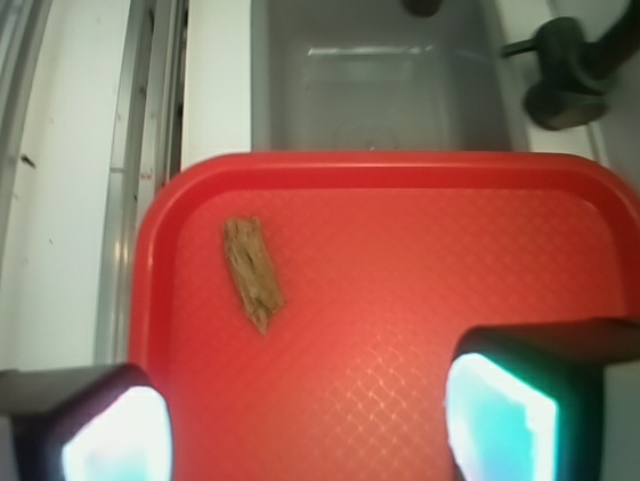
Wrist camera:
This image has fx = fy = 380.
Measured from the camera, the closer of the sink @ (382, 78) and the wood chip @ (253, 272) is the wood chip.
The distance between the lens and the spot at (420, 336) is 204 mm.
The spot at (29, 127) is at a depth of 233 mm.
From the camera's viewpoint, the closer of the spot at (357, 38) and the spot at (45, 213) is the spot at (45, 213).
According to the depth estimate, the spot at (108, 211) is 205 mm from the camera.
